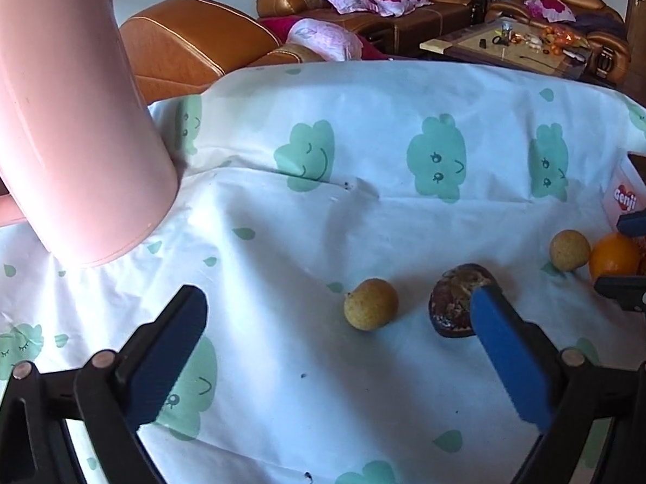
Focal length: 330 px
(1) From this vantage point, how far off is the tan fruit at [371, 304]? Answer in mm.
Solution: 149 millimetres.
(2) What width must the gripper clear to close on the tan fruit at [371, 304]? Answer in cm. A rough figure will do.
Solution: 3 centimetres.
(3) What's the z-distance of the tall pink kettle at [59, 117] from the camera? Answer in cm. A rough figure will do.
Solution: 15 centimetres.
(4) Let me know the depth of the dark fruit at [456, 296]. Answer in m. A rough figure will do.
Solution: 0.15 metres.
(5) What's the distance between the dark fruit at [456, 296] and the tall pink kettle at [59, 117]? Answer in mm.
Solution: 246 millimetres.
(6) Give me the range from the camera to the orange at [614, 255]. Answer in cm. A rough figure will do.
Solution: 14 centimetres.
